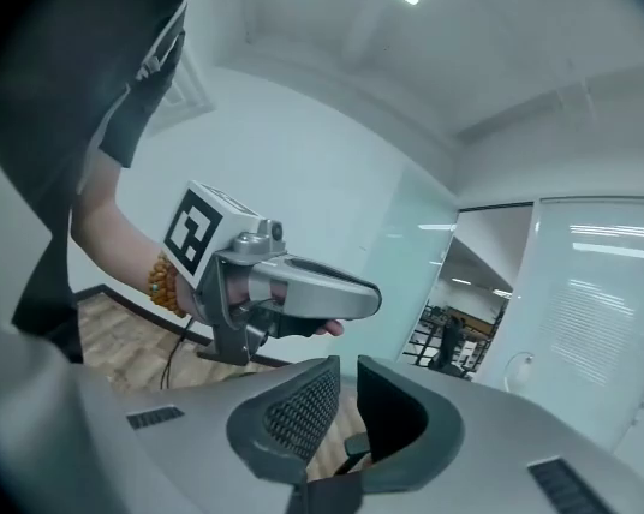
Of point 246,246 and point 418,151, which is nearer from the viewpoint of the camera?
point 246,246

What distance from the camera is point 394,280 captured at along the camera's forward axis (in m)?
1.626

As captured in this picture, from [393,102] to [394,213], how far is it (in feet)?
4.126

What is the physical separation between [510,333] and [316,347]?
1.615 meters

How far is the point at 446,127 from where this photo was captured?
5.206 ft

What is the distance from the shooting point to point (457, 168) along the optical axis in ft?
5.726

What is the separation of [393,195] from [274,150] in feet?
3.529

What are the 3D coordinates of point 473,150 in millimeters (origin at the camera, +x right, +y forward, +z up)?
(1757, 1548, 1310)

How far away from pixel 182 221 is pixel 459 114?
2.595 metres

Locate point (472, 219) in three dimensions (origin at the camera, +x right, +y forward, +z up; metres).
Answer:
(1.646, 1.586, 0.443)

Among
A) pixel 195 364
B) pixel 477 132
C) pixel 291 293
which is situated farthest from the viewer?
pixel 477 132

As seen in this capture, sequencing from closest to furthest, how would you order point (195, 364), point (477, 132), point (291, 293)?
point (291, 293) < point (195, 364) < point (477, 132)

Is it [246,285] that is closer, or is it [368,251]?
[246,285]

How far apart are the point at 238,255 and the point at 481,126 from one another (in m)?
2.675

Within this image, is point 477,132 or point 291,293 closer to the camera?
point 291,293

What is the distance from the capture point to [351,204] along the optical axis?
1.481m

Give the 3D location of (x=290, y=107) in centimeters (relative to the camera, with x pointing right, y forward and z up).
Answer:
(-30.1, 130.6, 126.2)

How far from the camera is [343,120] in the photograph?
137.5 cm

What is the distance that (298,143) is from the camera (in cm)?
136.0

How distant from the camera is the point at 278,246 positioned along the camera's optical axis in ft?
0.575

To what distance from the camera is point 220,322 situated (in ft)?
0.454

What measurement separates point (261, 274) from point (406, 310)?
1.891m

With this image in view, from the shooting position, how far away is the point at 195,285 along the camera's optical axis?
13.5 centimetres
